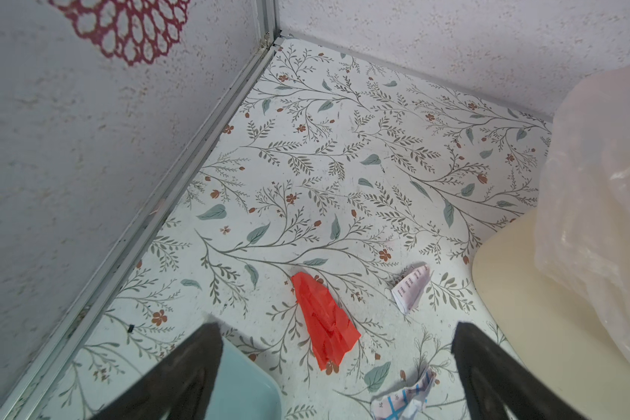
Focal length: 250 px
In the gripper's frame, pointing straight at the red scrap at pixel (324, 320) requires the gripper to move down.
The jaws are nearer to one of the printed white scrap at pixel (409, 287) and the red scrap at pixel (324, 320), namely the red scrap.
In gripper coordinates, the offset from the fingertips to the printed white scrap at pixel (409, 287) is 0.087 m right, 0.135 m down and 0.155 m forward.
